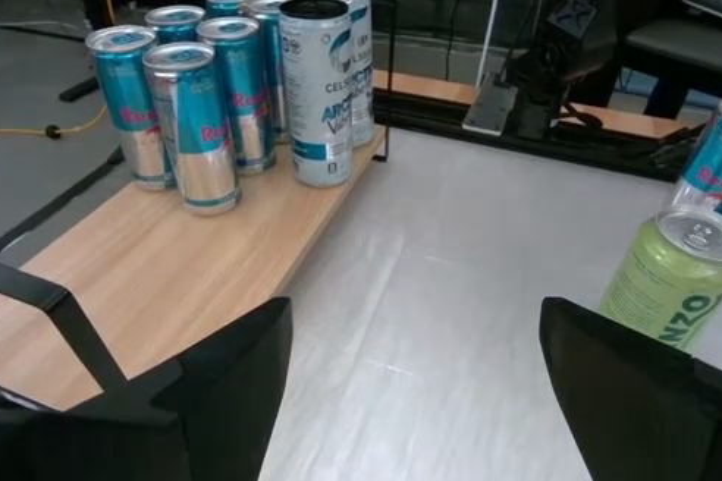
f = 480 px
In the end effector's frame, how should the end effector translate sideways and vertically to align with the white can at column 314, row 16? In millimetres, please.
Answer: left: 52 / up: 87
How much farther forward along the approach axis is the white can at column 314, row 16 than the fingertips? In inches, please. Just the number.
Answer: 11.5
